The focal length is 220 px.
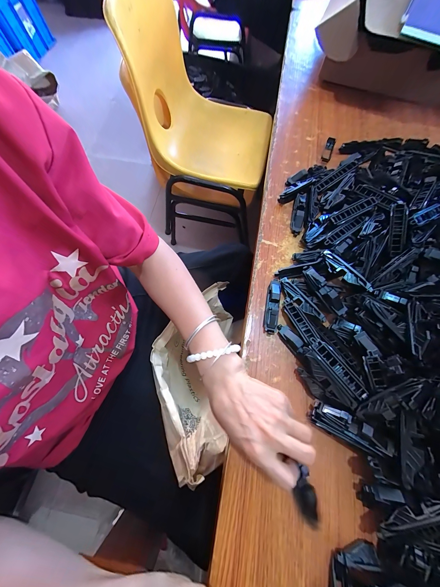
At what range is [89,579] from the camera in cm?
20.4

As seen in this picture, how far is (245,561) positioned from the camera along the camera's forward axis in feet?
0.739

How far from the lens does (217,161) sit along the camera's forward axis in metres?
0.753

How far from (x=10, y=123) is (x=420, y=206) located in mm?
471

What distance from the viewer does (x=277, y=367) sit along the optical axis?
0.291 meters

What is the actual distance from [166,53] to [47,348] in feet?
2.607

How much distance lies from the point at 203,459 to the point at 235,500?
117 mm

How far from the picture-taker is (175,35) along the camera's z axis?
0.581 m

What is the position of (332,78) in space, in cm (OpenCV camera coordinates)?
(24.4, -46.4, 46.9)

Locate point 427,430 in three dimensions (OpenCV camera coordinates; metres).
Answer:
(0.208, 0.137, 0.217)

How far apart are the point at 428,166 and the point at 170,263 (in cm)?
48.2

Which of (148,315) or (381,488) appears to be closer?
(381,488)

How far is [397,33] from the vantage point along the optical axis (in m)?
0.360

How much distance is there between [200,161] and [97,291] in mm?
680

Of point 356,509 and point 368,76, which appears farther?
point 368,76

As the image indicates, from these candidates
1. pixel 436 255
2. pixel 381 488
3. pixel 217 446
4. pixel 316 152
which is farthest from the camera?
pixel 316 152

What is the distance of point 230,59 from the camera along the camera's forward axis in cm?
111.5

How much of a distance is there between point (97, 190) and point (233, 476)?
33.7 cm

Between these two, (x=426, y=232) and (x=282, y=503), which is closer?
(x=282, y=503)

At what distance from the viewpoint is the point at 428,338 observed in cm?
23.8

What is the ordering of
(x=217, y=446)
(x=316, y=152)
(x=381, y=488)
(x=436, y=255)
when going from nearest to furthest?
1. (x=381, y=488)
2. (x=436, y=255)
3. (x=217, y=446)
4. (x=316, y=152)

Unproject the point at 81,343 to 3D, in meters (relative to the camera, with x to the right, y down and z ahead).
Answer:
(-0.189, 0.068, 0.298)

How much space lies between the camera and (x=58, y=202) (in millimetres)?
183
